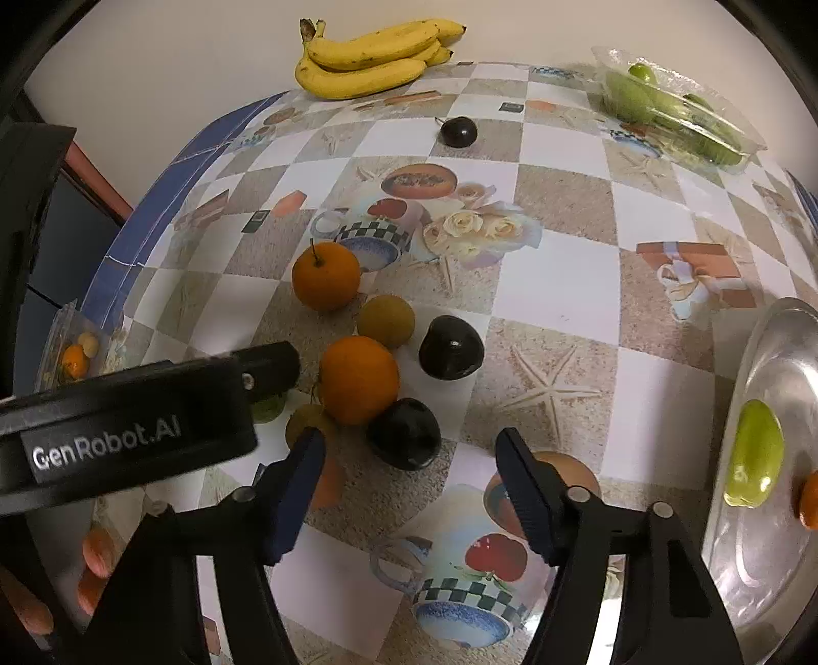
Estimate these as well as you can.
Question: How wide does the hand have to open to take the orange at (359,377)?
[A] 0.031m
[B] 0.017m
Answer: [A]

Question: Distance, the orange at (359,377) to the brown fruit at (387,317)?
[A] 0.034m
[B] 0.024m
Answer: [A]

